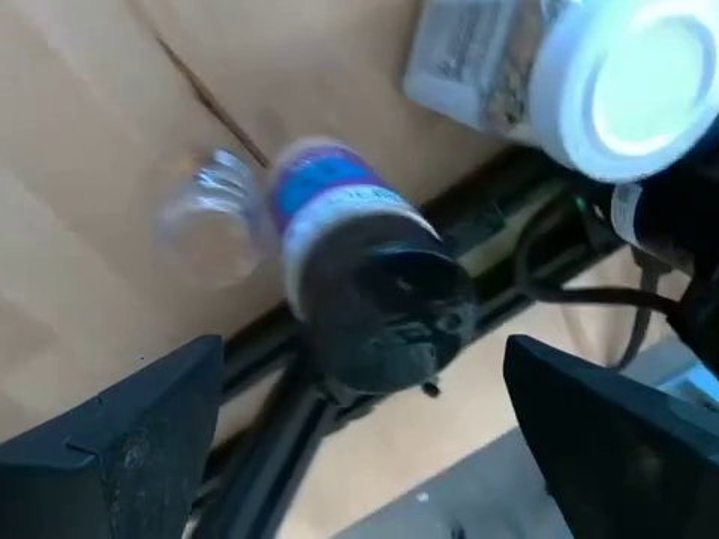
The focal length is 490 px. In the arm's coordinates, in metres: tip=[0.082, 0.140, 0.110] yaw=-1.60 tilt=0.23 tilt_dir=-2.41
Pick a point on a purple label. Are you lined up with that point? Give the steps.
Purple label: pixel (327, 166)
Spot straight below the gripper: (353, 317)
Gap right in the image: about 0.004 m
Gap up in the image: about 0.019 m
Image right, in the arm's axes = (cos(yaw), sin(yaw)) = (cos(-1.60), sin(-1.60)) = (-0.029, -1.000)
Image up, in the arm's axes = (-sin(yaw), cos(yaw)) = (1.000, -0.029)
Move = gap right * image right + gap up * image up = 0.004 * (-0.029, -1.000) + 0.019 * (1.000, -0.029) = (0.019, -0.005) m
Target = tip + move = (0.082, 0.140) + (0.019, -0.005) = (0.101, 0.135) m
Distance to move = sqrt(0.019^2 + (-0.005)^2) = 0.01965 m
Lined up (within 0.02 m)? 0.01965 < 0.02, so yes
